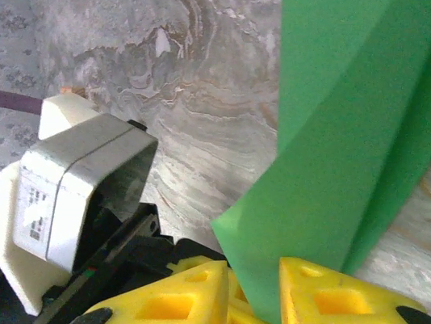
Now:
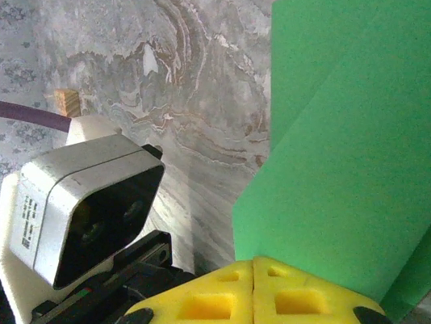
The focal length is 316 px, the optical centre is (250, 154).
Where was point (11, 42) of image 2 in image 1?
[14, 49]
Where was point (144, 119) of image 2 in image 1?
[155, 97]
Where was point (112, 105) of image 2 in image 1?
[121, 92]
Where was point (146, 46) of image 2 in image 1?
[159, 30]
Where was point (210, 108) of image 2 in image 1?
[219, 72]
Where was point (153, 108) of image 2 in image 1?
[164, 85]
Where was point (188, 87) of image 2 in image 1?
[199, 58]
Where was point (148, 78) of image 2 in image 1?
[160, 59]
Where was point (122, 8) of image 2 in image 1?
[136, 1]
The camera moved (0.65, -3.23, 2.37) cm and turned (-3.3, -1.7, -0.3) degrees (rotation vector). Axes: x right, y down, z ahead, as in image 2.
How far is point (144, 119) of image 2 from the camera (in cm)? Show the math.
Match in image 1: (155, 97)
Lens distortion: small
Without the rotation = (155, 97) rotated by (3.3, 1.7, 0.3) degrees = (164, 78)
Shift in y = 78 − 119 = -41 px
Pixels from centre = 78 − 154 = -76 px
Depth = (focal length × move down − pixels from centre × move ahead) ÷ shift = (316 × (-3.23) − (-76) × 2.37) ÷ (-41) = (-1020.68 − (-180.12)) ÷ (-41) = -840.56 ÷ (-41) = 20.5 cm
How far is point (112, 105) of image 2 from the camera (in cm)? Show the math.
Match in image 1: (121, 92)
Lens distortion: small
Without the rotation = (121, 92) rotated by (3.3, 1.7, 0.3) degrees = (131, 73)
Shift in y = 73 − 105 = -32 px
Pixels from centre = 73 − 154 = -81 px
Depth = (focal length × move down − pixels from centre × move ahead) ÷ shift = (316 × (-3.23) − (-81) × 2.37) ÷ (-32) = (-1020.68 − (-191.97)) ÷ (-32) = -828.71 ÷ (-32) = 25.9 cm
